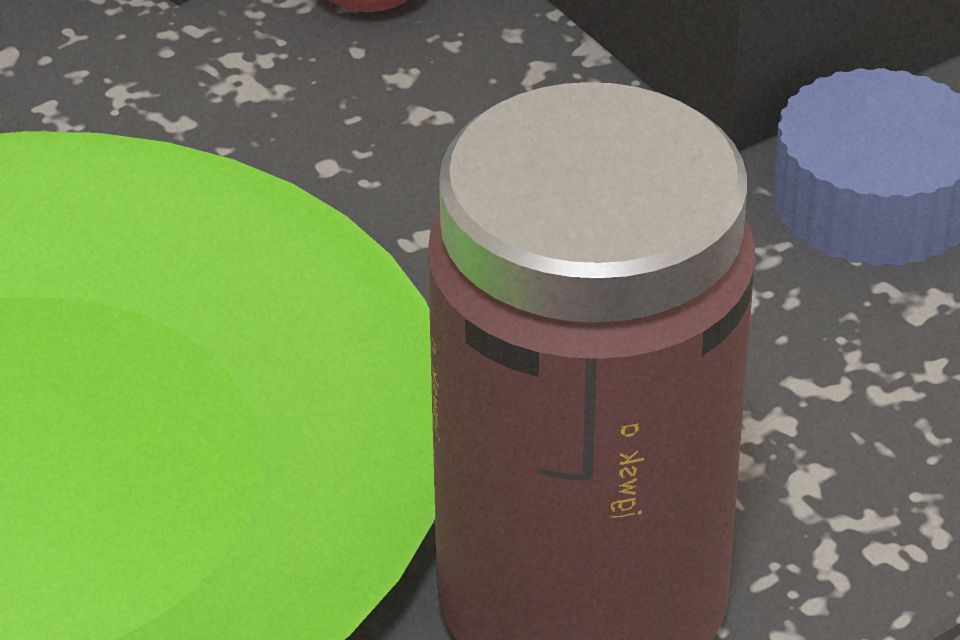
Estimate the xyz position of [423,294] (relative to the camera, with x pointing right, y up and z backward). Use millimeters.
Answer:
(-14, 6, -686)

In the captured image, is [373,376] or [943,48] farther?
[943,48]

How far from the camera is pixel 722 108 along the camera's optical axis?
2.361ft

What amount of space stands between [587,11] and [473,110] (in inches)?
1.88

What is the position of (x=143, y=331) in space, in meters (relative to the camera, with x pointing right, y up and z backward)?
(-0.083, -0.003, -0.670)

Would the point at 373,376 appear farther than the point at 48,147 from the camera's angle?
No

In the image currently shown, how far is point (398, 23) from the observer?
2.536 ft

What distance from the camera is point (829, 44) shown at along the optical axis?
723 mm

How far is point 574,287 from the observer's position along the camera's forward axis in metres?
0.505

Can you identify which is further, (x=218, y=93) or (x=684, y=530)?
(x=218, y=93)

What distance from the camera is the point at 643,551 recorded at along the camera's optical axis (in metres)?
0.552

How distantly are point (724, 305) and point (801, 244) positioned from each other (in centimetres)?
18.1

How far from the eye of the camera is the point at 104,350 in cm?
66.5

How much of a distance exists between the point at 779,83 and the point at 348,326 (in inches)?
5.68

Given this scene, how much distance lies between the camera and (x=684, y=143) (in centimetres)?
53.0

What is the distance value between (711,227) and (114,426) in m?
0.192

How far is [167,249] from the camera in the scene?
2.241 ft
